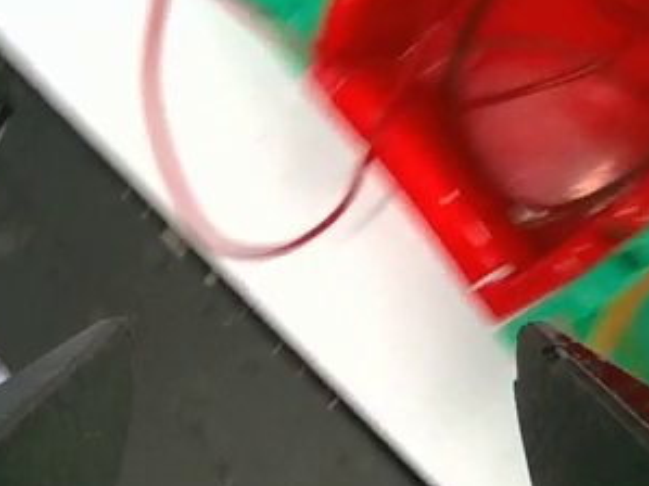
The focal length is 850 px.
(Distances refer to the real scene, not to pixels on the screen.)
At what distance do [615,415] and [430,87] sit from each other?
0.836 feet

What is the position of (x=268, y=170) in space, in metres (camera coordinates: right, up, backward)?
(-0.025, 0.032, -0.374)

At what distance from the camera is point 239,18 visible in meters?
0.38

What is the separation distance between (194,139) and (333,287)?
0.306 ft

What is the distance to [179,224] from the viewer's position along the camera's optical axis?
0.39 metres

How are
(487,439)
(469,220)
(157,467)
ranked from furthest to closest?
(157,467)
(487,439)
(469,220)

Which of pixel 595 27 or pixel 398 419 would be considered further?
pixel 398 419

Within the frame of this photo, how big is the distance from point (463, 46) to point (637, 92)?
0.07 metres

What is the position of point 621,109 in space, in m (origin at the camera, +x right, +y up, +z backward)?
(0.111, 0.050, -0.317)

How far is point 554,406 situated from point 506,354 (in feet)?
0.72

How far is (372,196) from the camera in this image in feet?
1.18

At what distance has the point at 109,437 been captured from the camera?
0.14 meters

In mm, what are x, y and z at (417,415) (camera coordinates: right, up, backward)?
(39, -72, -356)

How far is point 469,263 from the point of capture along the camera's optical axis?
0.30 metres

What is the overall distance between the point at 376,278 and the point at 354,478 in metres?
0.09

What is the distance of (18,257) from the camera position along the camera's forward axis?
421 mm

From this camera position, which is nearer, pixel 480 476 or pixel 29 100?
pixel 480 476

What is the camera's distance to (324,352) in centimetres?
36.9

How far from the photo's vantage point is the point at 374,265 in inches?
14.16

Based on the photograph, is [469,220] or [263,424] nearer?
[469,220]

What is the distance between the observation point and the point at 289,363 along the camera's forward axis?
14.76 inches

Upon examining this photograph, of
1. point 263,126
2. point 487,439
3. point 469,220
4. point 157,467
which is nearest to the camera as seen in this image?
point 469,220

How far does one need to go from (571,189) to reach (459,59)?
0.07 metres
